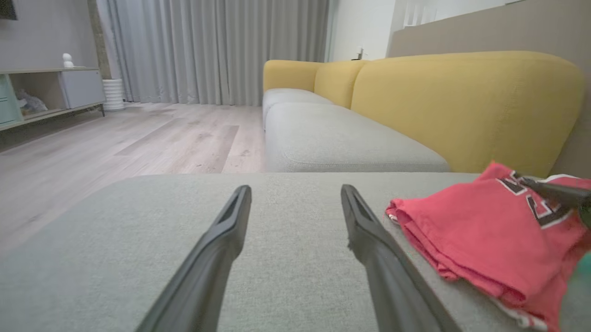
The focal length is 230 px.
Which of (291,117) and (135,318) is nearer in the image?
(135,318)

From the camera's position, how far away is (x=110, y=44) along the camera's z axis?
2873 millimetres

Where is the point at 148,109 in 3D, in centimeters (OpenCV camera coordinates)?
(-191.9, -86.6, 290.2)

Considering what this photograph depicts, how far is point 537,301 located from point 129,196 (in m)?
0.50

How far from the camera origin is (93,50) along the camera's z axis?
2.52m

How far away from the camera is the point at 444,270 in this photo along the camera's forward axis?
0.22 meters

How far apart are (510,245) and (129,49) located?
4.26 m

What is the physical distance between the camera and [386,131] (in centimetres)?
90.3

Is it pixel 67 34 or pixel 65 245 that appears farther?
pixel 67 34

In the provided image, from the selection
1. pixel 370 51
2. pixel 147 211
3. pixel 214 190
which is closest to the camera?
pixel 147 211

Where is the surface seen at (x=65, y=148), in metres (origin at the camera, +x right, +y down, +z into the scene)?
(-1.591, -0.189, 1.489)

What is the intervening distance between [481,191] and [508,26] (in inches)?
40.34

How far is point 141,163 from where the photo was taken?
1337mm

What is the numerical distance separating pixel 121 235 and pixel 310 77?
9.053 feet

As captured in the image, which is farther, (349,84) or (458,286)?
(349,84)

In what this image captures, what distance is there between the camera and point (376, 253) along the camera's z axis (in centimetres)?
7.1

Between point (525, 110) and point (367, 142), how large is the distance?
16.75 inches

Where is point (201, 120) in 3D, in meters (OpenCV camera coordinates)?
(-1.046, -0.618, 2.496)

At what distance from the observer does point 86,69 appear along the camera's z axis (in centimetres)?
206.5

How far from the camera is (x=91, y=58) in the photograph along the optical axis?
2.51m

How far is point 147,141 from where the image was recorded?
5.670ft

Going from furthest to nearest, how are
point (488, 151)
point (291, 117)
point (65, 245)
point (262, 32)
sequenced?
point (262, 32), point (291, 117), point (488, 151), point (65, 245)

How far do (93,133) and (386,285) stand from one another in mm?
2504
